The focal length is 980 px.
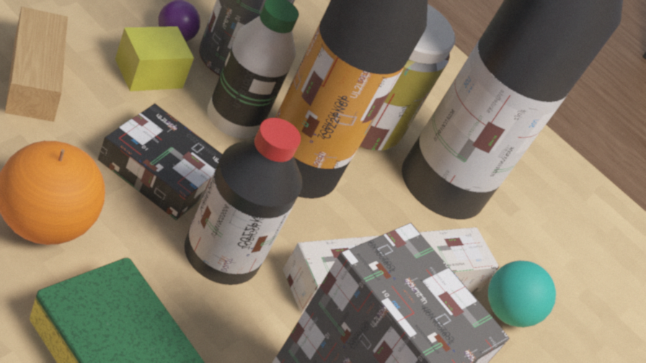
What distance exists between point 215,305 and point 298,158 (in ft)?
0.50

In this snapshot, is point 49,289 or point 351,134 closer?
point 49,289

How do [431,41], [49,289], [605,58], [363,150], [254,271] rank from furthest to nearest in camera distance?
1. [605,58]
2. [363,150]
3. [431,41]
4. [254,271]
5. [49,289]

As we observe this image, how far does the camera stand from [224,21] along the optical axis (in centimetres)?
88.3

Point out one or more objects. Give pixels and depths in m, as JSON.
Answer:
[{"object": "ball", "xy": [522, 294], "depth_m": 0.807}, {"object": "block", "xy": [153, 58], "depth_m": 0.848}, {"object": "box", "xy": [161, 160], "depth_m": 0.784}]

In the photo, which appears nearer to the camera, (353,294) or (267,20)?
(353,294)

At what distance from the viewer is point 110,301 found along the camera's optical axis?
2.203ft

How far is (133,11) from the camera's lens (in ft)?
3.09

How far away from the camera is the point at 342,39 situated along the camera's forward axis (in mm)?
744

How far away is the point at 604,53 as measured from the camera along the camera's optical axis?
104.46 inches

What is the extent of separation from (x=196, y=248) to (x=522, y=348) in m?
0.29

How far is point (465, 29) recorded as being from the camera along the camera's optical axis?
2.48m

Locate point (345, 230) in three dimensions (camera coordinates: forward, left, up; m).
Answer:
(0.849, -0.020, -0.042)

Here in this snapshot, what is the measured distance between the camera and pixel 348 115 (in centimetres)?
78.7

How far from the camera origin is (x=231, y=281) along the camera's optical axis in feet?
2.49

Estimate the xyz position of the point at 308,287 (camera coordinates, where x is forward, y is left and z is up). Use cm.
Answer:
(75.7, 1.1, -8.1)

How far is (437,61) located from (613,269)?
275mm

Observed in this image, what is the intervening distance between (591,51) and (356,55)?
0.19 m
